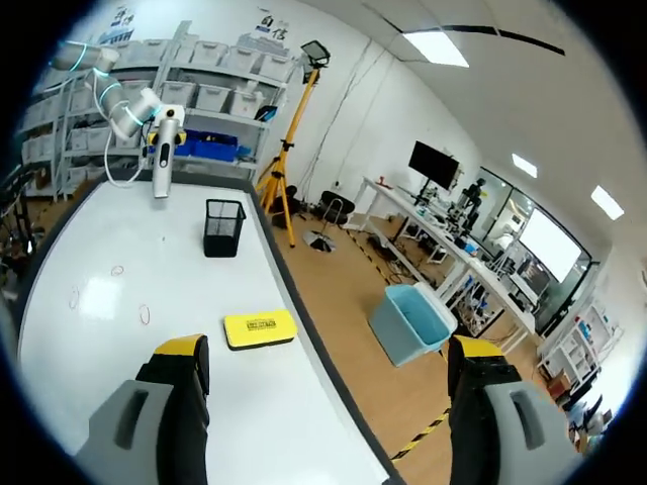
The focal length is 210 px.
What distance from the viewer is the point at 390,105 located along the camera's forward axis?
2.560 meters

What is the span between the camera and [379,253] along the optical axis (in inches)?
102.95

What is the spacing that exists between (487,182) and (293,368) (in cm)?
612.7

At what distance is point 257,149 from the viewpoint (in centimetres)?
207.9

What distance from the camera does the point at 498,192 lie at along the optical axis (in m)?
4.027

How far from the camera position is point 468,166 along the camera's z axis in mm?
4203

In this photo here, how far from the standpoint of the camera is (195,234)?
0.423m

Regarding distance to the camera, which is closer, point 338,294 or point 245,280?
point 245,280

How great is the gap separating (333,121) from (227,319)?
2.745 meters

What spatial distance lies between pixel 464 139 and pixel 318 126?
11.665 ft

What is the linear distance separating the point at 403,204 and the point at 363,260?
28.99 inches

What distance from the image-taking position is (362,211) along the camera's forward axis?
3.559 meters

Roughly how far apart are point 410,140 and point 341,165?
1393 millimetres

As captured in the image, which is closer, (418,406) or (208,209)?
(208,209)

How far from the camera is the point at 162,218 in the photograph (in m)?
0.409

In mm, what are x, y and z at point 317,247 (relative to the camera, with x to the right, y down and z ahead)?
(-110, -5, 2156)

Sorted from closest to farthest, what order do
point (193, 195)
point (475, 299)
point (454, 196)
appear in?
1. point (193, 195)
2. point (475, 299)
3. point (454, 196)

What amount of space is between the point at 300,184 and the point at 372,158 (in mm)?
1191

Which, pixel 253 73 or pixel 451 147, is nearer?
pixel 253 73

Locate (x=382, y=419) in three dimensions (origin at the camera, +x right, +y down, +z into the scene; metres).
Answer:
(0.304, 0.974, 0.884)

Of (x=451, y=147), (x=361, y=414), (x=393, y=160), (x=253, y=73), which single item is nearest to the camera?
(x=361, y=414)

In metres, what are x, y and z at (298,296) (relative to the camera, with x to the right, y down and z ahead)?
(-0.061, 0.100, 0.423)

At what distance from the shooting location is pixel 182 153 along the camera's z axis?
1410 millimetres
